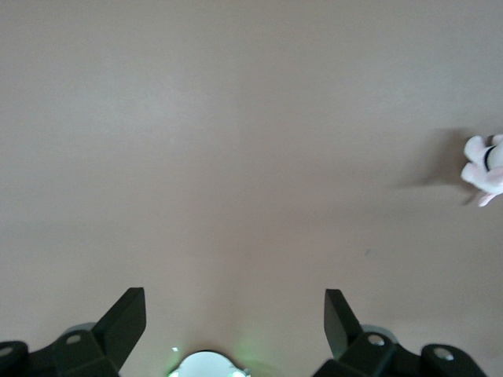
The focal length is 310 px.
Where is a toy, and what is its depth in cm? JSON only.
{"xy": [482, 172], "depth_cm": 58.1}
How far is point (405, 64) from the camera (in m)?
0.60
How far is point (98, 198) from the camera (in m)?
0.67
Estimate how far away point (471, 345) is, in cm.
72.2
